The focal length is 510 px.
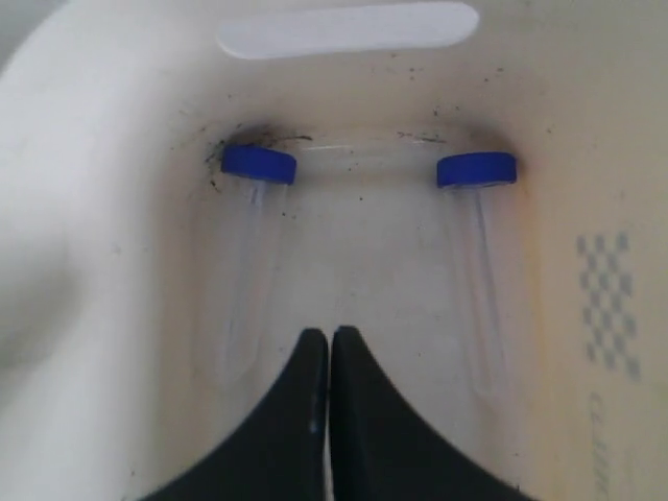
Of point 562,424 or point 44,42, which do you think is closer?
point 44,42

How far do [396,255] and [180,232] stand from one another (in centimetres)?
10.2

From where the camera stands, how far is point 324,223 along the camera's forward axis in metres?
0.251

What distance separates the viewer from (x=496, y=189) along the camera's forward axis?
24.8 centimetres

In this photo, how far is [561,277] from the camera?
0.234 metres

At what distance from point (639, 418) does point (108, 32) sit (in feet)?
0.695

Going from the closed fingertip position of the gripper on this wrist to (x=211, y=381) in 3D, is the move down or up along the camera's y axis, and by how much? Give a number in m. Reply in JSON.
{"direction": "down", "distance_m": 0.042}

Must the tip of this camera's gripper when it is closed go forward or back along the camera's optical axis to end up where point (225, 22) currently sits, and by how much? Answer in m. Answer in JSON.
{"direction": "forward", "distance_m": 0.028}

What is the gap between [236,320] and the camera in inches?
9.87

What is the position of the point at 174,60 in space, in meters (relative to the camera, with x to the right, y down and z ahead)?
(-0.049, -0.053, 0.162)

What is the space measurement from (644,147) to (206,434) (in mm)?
220

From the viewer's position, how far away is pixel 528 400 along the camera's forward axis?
0.242 metres

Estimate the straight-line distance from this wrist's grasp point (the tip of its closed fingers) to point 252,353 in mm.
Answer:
138

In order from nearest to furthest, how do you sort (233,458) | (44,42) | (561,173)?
(233,458), (44,42), (561,173)

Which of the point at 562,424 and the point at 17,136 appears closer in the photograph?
the point at 17,136

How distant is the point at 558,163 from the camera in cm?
21.9

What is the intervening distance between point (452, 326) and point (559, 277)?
0.053 metres

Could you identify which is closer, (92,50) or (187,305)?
(92,50)

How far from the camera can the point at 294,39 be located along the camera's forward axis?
0.161 m

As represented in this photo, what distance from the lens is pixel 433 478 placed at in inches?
2.48

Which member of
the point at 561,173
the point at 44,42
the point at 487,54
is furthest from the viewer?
the point at 561,173

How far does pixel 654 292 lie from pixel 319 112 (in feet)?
0.475

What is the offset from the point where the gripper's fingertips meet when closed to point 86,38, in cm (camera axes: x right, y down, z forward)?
(-6.5, -8.2, 1.7)

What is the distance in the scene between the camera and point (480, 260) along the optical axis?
247 millimetres

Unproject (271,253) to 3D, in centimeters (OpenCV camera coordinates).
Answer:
(-3.0, 1.2, 25.2)

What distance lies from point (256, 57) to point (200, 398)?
163mm

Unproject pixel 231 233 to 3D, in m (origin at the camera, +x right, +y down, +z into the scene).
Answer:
(-0.050, 0.002, 0.253)
